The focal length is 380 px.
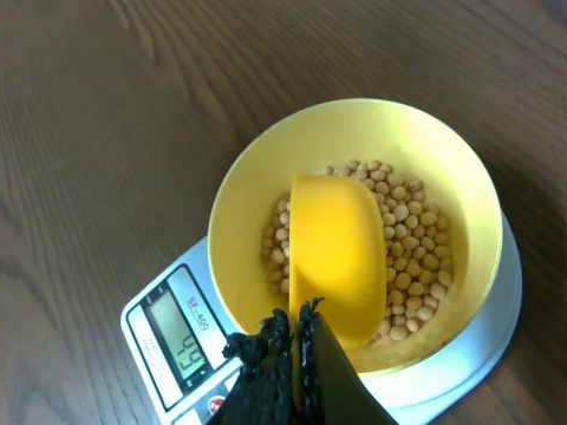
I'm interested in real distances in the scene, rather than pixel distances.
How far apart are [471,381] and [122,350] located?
0.212 m

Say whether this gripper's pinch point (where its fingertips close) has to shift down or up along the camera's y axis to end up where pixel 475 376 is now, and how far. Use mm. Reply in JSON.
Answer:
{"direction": "down", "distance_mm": 40}

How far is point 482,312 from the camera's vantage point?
0.171m

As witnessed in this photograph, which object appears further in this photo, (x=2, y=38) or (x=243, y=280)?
(x=2, y=38)

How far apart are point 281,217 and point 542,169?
156 millimetres

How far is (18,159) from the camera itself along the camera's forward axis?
1.181 ft

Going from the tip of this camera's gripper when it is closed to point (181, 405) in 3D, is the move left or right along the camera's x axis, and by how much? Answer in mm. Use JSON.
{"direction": "left", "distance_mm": 57}

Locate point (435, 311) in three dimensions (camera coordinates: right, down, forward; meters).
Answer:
(0.066, 0.043, 0.167)

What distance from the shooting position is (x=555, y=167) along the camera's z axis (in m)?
0.221

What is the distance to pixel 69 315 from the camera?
11.00 inches

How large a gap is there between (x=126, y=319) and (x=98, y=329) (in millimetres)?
38

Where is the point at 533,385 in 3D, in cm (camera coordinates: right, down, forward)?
(12.2, 8.5, 18.6)

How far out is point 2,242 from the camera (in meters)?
0.326

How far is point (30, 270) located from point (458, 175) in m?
0.320

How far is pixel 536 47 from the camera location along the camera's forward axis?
25.1 centimetres

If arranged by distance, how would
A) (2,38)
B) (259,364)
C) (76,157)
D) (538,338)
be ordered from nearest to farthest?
(259,364)
(538,338)
(76,157)
(2,38)

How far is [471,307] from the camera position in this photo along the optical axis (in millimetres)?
133

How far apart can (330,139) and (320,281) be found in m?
0.097

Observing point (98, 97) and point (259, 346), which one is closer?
point (259, 346)

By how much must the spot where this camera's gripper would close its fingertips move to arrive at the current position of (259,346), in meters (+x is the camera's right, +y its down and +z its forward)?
(-0.005, -0.006, -0.013)

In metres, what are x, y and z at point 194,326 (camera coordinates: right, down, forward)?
(-0.053, 0.067, 0.227)

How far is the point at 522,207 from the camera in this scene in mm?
218

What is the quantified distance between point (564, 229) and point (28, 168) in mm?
418

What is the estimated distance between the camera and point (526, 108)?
0.239m

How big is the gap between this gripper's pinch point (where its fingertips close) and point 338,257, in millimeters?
35

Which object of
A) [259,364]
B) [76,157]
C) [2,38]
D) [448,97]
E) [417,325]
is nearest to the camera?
[259,364]

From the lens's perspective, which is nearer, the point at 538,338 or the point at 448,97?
the point at 538,338
